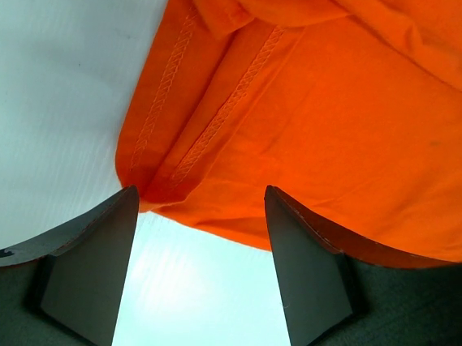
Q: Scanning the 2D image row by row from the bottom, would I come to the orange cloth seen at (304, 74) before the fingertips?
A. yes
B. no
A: B.
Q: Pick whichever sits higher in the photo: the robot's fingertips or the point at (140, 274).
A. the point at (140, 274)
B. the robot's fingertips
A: B.
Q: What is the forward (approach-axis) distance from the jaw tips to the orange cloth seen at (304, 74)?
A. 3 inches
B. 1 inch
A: A.
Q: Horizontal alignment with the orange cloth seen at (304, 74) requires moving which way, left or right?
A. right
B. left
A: A.
